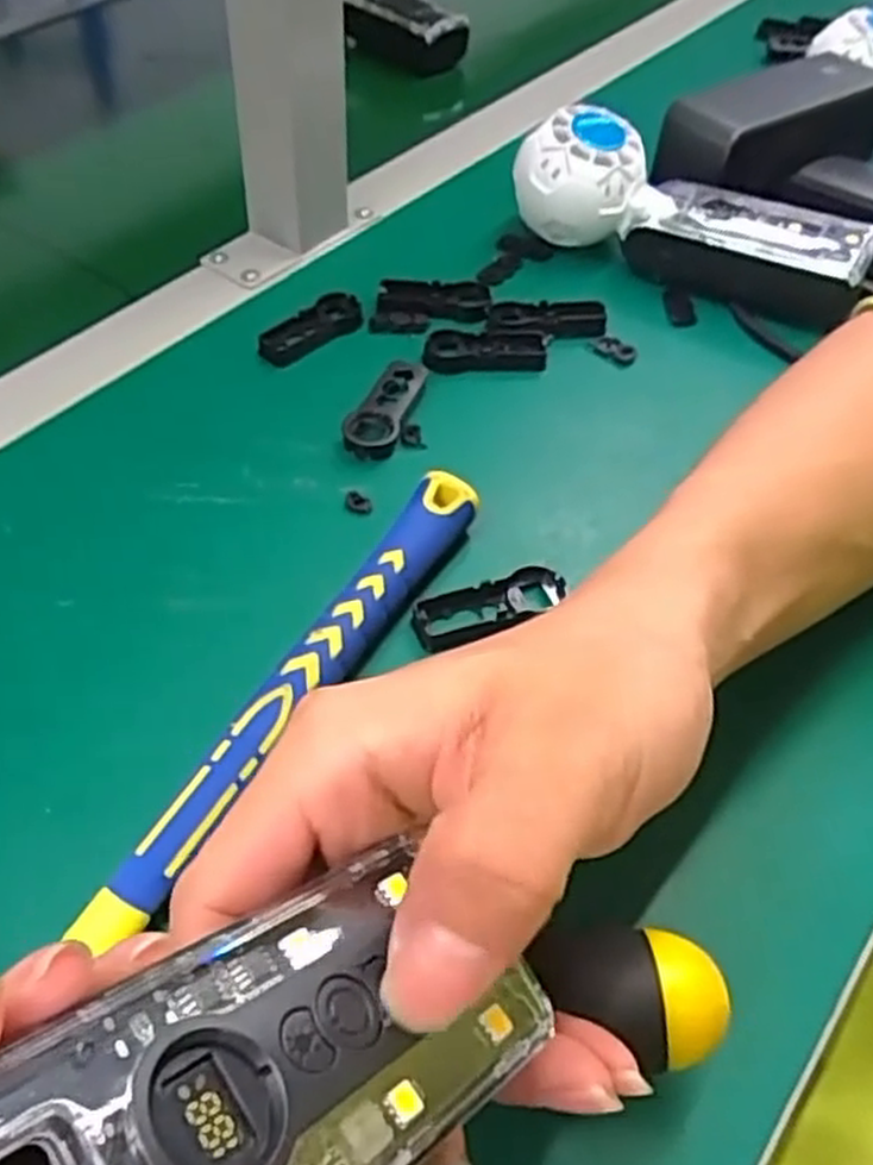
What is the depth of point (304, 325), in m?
0.427
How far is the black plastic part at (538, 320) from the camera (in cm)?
43.4
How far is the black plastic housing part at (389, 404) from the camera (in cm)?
38.7
